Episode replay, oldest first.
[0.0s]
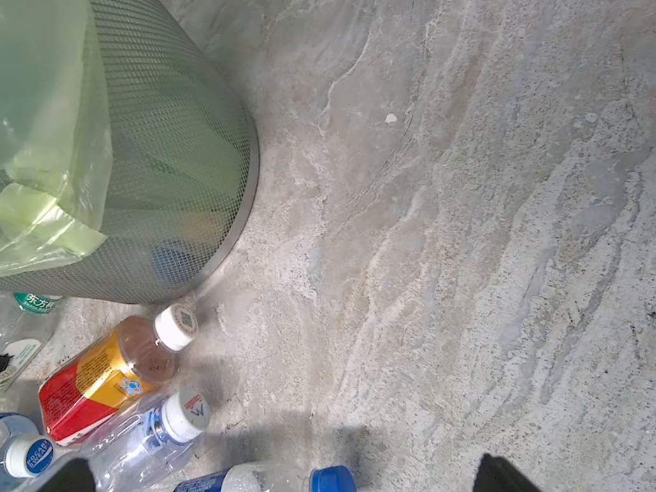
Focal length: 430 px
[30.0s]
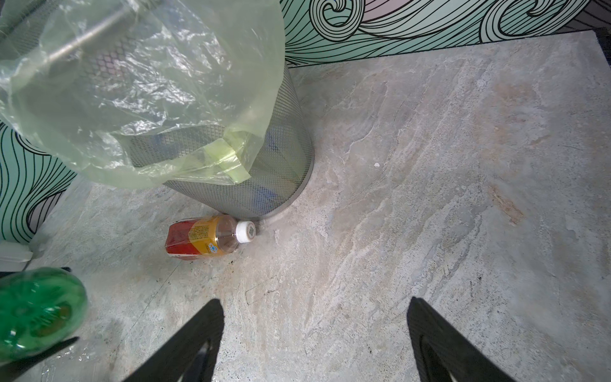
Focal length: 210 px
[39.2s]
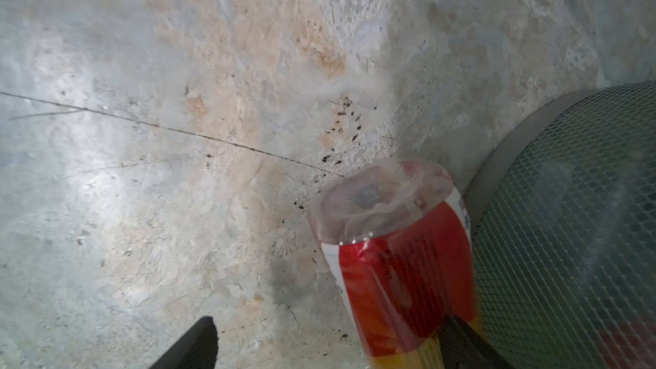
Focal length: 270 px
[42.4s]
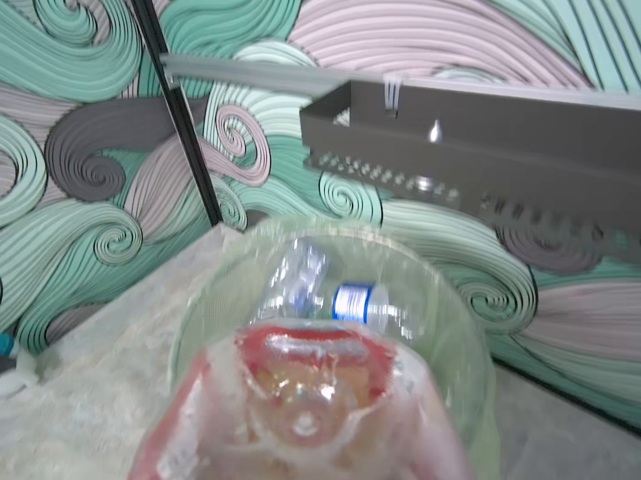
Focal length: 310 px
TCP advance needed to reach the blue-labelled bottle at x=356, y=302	21.7 cm
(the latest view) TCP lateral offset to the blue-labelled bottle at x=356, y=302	right by 6.1 cm
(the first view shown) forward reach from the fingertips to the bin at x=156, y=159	18.8 cm
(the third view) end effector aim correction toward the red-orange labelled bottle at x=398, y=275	right by 2.4 cm, then up by 2.3 cm
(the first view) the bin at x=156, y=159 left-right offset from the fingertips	left by 7.3 cm
